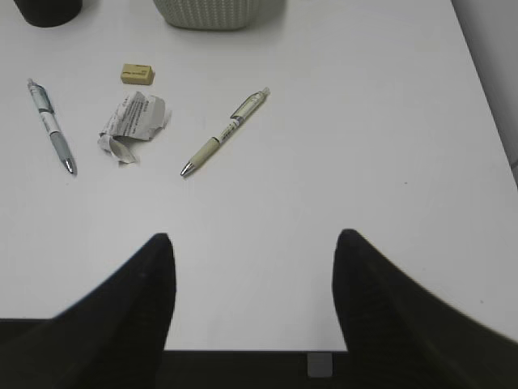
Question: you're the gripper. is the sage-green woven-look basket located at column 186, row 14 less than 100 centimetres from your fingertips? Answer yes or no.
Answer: Yes.

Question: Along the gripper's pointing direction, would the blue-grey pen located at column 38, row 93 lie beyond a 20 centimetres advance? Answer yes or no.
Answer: Yes.

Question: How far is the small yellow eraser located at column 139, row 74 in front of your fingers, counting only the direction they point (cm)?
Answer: 37.1 centimetres.

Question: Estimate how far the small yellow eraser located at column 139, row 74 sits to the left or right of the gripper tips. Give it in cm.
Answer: Left 12.8 centimetres.

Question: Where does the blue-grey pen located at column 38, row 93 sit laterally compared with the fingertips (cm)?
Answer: Left 23.6 centimetres.

